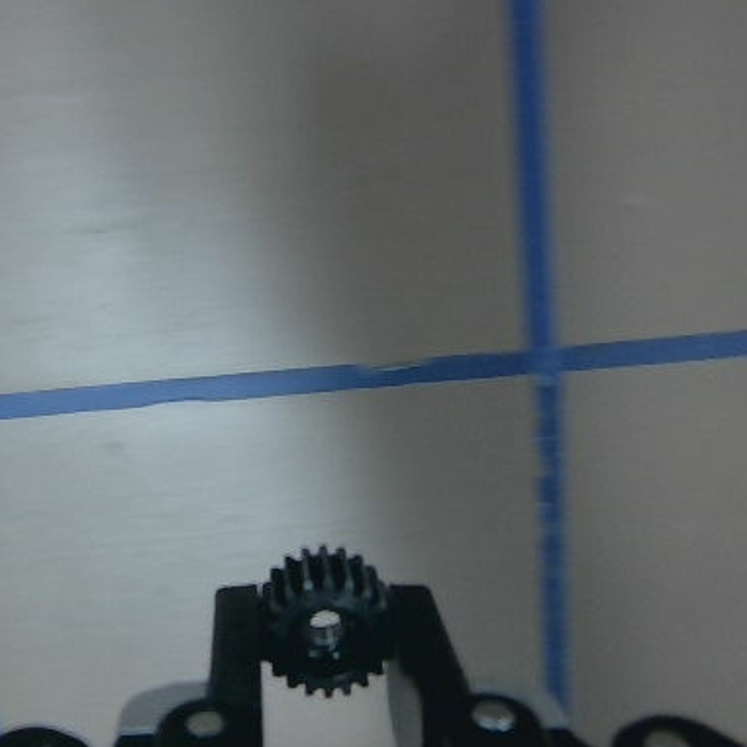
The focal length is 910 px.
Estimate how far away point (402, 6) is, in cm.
28.5
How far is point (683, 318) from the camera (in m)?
0.317
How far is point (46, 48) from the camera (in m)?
0.295
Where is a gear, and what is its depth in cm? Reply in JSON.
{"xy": [328, 614], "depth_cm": 16.4}
